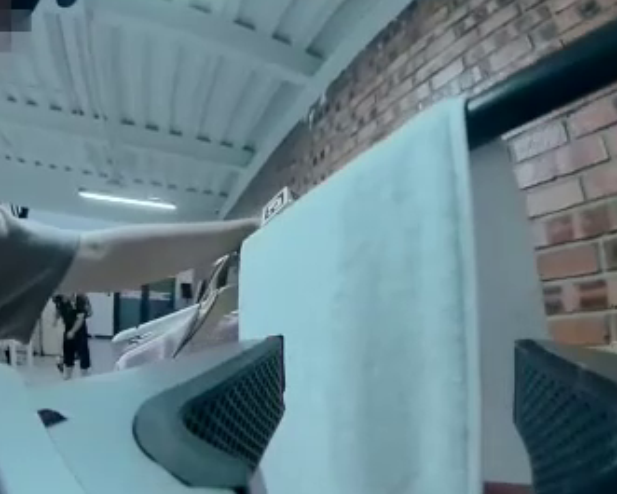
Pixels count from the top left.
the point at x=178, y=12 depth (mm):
1246
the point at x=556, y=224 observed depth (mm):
365
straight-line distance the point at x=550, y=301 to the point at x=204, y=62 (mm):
2222
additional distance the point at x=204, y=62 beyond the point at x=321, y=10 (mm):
459
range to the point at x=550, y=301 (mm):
374
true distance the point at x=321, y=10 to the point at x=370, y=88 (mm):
785
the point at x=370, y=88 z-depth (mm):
944
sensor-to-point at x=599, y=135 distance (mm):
281
